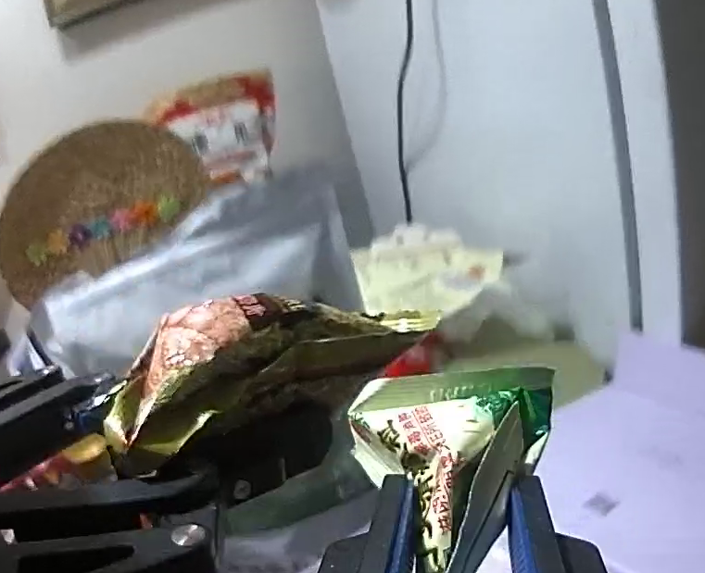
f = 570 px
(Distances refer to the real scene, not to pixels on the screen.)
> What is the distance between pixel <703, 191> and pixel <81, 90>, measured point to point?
Straight line: 73.5cm.
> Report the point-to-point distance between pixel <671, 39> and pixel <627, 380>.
They're about 31.1cm apart.
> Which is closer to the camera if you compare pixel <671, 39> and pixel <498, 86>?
Closer: pixel <671, 39>
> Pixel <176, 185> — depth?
Around 61.6cm.
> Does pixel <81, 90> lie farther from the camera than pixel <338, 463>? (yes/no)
Yes
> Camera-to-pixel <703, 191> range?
Depth: 40.5cm.
